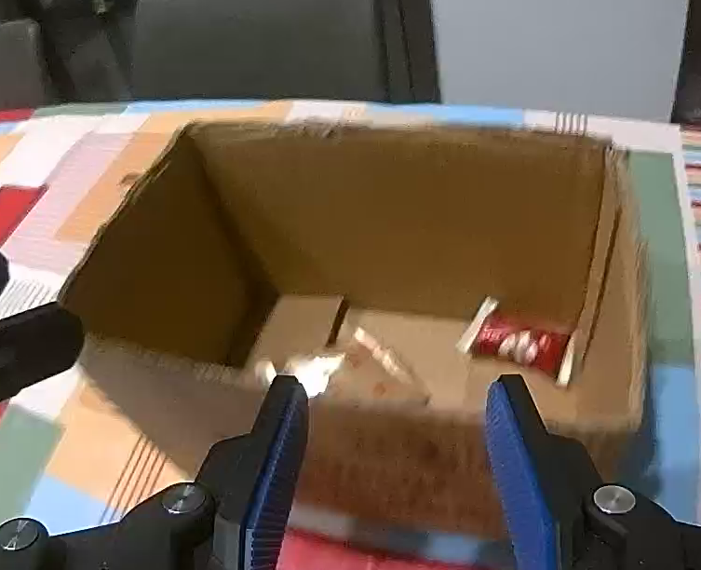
Taking depth into account, point (499, 437) and point (69, 100) are 227 centimeters apart.
Along the camera's viewing axis, point (69, 100) is 194 centimeters out.
The depth at point (91, 76) is 188 centimeters.
